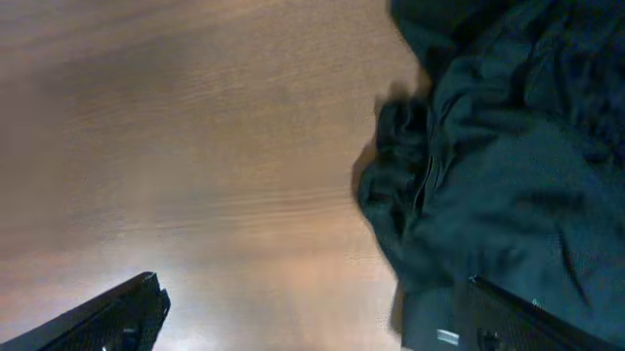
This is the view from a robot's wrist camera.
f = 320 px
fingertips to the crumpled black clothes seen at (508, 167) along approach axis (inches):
9.6
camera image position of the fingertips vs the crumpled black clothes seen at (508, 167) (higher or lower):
lower
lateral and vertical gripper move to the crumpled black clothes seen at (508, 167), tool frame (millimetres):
214 to the right; 64 down
